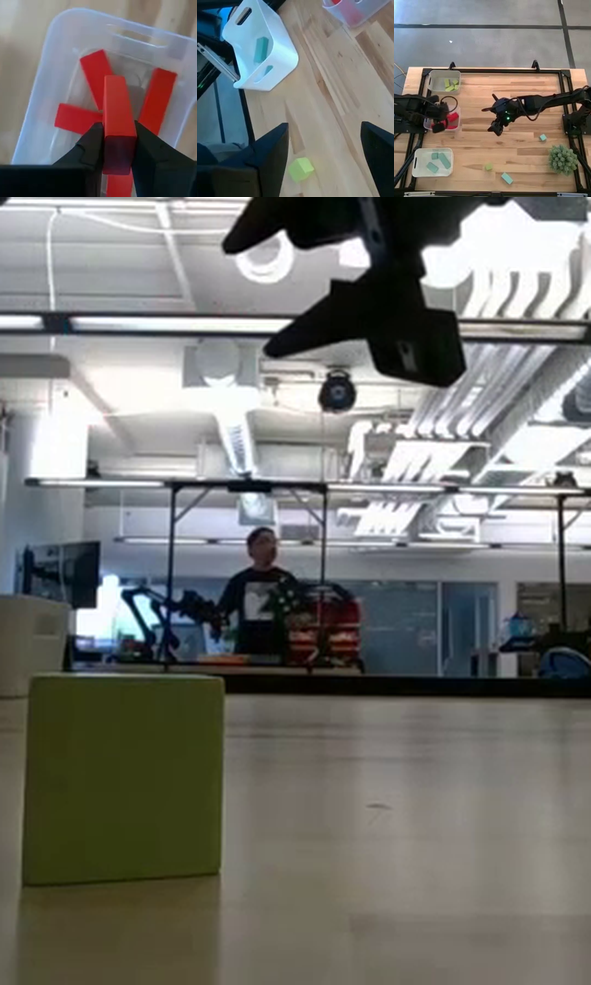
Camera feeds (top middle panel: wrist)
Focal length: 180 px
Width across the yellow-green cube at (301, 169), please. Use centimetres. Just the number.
4.3
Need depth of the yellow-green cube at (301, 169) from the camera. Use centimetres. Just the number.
30.3
